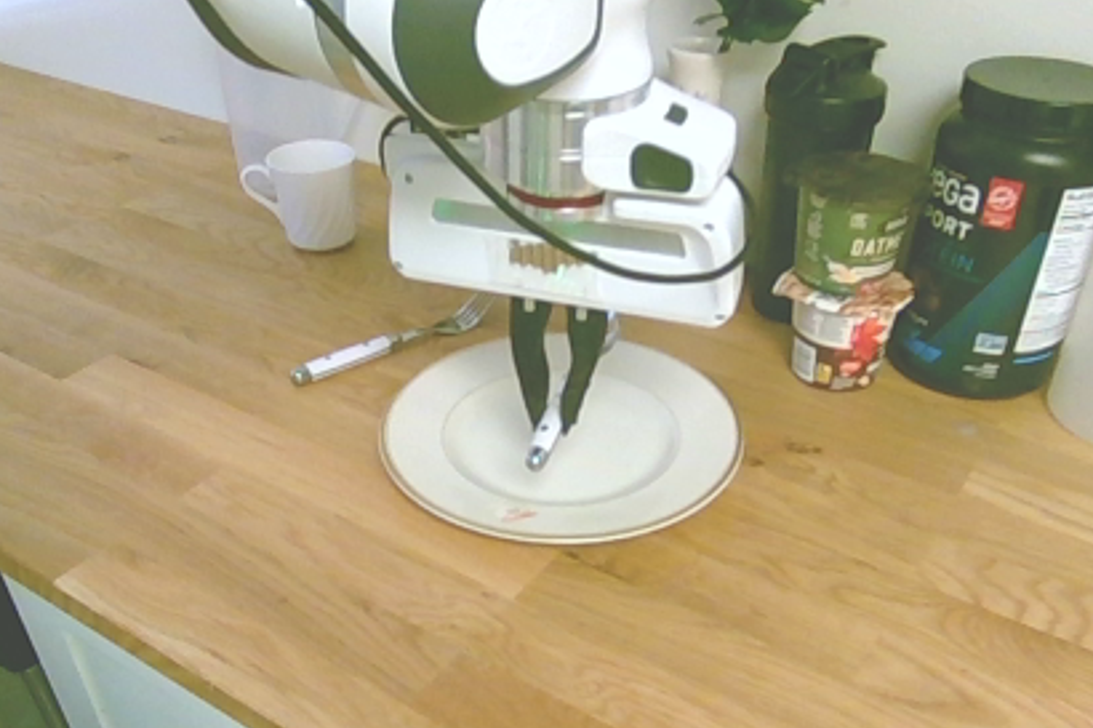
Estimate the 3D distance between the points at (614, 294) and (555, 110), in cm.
11.3
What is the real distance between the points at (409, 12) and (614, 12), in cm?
12.1
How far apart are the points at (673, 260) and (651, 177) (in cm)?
5.4
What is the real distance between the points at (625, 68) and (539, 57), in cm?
8.0
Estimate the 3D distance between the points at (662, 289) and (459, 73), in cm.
19.2
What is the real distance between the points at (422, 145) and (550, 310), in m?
0.114
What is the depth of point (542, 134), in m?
0.502
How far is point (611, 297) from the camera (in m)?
0.577
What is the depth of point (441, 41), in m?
0.396
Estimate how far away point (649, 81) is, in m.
0.511
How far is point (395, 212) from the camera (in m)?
0.584
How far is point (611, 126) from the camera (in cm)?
49.7
